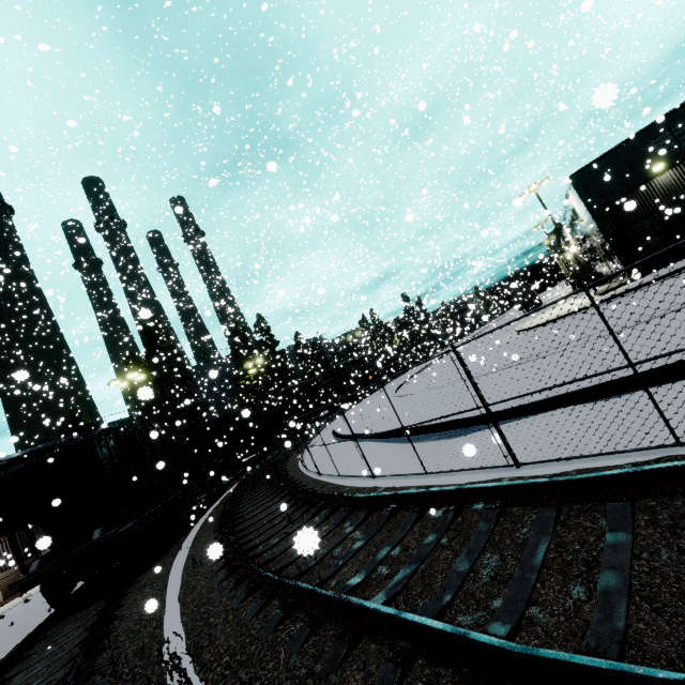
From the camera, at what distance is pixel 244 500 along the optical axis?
1366 cm

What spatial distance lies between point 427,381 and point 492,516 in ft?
75.7

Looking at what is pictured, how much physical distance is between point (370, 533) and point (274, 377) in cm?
4328

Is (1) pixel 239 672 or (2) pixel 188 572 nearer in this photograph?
(1) pixel 239 672

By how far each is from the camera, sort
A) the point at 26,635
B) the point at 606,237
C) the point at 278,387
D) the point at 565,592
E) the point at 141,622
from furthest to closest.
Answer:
the point at 278,387, the point at 606,237, the point at 26,635, the point at 141,622, the point at 565,592

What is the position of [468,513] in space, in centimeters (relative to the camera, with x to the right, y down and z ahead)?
(166, 225, 451)

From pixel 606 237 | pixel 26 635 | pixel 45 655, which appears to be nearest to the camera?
pixel 45 655

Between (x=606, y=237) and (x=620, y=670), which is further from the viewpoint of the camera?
(x=606, y=237)

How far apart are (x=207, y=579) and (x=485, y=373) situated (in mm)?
12182

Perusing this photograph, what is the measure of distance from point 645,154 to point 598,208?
3.49m

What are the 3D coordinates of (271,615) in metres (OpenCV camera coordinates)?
(-0.92, 3.52, 4.41)

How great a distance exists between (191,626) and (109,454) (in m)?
7.63

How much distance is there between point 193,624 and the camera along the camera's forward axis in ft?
18.0

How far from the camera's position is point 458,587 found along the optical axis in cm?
328

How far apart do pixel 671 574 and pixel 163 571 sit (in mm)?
11211

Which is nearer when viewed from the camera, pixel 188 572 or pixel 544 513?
pixel 544 513

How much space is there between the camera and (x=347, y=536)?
5.64m

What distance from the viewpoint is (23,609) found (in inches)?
579

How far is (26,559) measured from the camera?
21.9m

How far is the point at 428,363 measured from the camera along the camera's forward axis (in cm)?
4531

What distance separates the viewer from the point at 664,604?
225 centimetres

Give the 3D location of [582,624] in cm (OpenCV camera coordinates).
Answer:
(167, 196, 238)

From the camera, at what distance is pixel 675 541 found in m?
2.65
